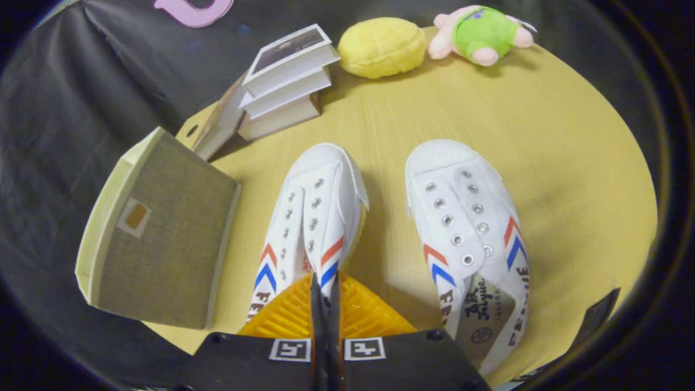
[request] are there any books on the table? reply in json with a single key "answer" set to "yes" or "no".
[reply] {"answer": "yes"}
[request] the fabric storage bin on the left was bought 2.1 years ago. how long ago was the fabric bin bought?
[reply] the fabric bin was bought 2.1 years ago.
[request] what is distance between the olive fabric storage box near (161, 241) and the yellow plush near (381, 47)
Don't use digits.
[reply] Forty-three centimetres
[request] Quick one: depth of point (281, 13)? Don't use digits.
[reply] Fifty-two centimetres
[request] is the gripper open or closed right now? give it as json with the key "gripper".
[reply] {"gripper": "closed"}
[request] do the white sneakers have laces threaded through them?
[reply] no, the eyelets on the sneakers are empty.
